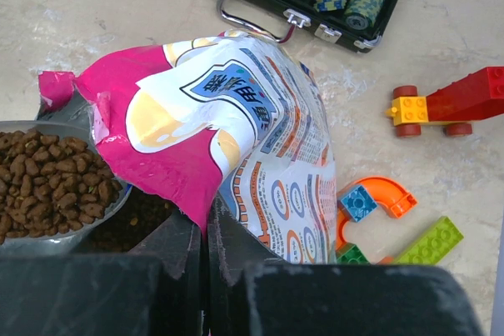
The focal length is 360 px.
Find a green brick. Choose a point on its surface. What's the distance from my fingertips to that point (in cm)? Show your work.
Where the fingertips would meet: at (202, 216), depth ≈ 14.8 cm
Green brick: at (440, 238), depth ≈ 41.9 cm
Forward = object depth - fingertip depth = 41.9 - 14.8 = 27.1 cm
Right of the fingertips ≈ 27.4 cm
Down from the fingertips ≈ 7.5 cm
Distance = √(forward² + right² + down²) = √(27.1² + 27.4² + 7.5²) = 39.3 cm
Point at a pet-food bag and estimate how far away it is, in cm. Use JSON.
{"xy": [209, 113], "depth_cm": 12.4}
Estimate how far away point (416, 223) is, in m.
0.442
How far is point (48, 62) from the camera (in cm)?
45.6
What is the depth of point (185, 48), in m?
0.144
